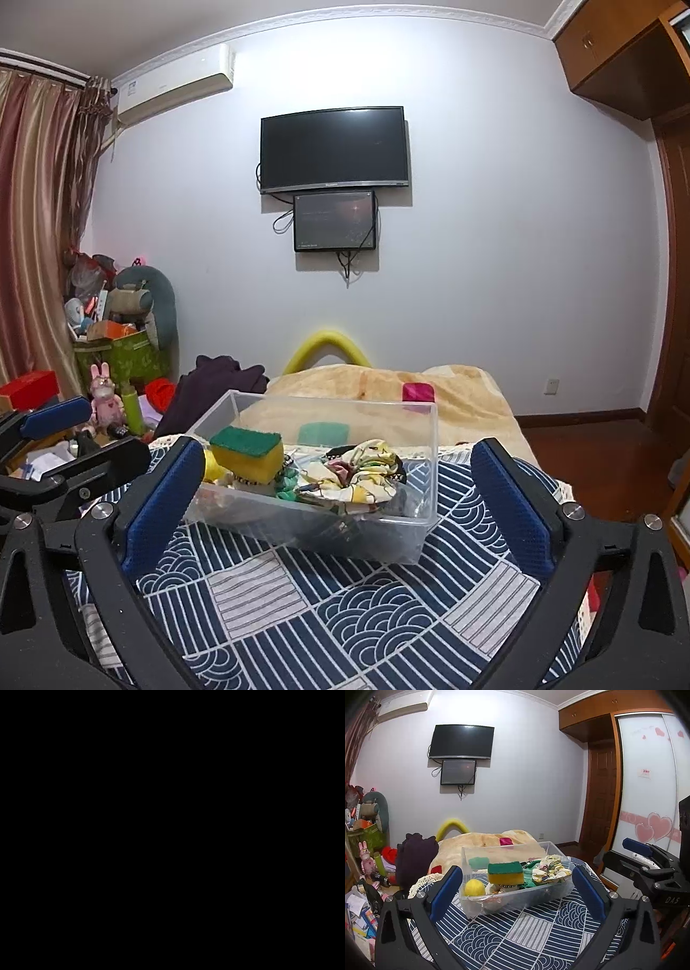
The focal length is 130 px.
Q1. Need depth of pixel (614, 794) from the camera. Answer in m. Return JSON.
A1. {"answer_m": 1.573}

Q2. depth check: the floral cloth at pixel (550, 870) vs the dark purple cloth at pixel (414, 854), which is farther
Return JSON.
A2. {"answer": "dark purple cloth"}

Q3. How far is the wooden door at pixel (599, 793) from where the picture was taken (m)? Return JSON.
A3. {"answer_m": 1.840}

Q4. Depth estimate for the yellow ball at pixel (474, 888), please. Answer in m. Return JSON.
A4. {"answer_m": 0.218}

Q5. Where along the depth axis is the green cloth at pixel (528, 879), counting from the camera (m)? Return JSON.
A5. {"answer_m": 0.260}

